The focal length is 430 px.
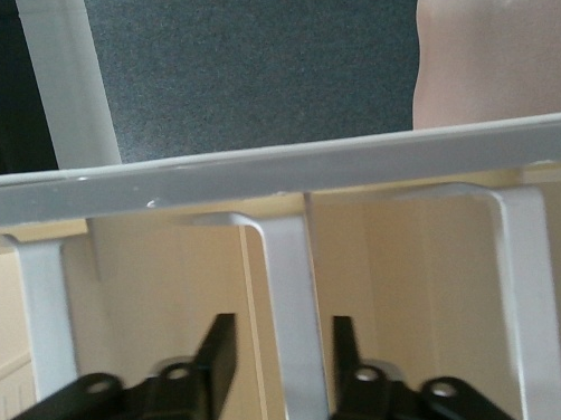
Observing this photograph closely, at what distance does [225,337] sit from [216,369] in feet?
0.048

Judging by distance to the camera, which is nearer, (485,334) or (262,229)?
(262,229)

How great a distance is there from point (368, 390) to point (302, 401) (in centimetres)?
1.9

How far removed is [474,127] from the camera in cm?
10.8

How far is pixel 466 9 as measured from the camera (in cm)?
34.3

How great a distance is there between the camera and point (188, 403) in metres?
0.104

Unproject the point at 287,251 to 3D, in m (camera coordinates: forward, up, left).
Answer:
(0.117, -0.011, -0.002)

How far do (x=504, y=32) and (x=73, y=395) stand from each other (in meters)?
0.321

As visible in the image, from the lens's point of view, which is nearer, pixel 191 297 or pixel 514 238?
pixel 514 238

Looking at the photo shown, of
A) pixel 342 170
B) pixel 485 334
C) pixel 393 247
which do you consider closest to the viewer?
pixel 342 170

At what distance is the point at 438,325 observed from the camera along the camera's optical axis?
17.7 centimetres

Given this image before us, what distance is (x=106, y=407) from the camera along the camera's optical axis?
0.110 meters

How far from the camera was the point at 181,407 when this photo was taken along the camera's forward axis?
10.2cm

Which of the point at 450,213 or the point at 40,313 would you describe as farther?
the point at 450,213

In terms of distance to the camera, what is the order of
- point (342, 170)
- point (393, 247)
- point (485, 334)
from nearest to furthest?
point (342, 170)
point (485, 334)
point (393, 247)

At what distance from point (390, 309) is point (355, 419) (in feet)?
0.509

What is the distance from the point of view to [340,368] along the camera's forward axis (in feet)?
0.413

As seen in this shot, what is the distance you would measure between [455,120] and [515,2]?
0.446 feet

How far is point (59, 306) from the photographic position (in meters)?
0.122

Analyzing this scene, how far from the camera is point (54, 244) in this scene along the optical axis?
121mm

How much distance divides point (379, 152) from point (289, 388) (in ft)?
0.221

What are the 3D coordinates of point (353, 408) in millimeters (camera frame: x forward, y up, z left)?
(99, -45, -17)

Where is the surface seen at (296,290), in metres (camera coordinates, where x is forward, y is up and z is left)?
(0.117, -0.022, -0.005)
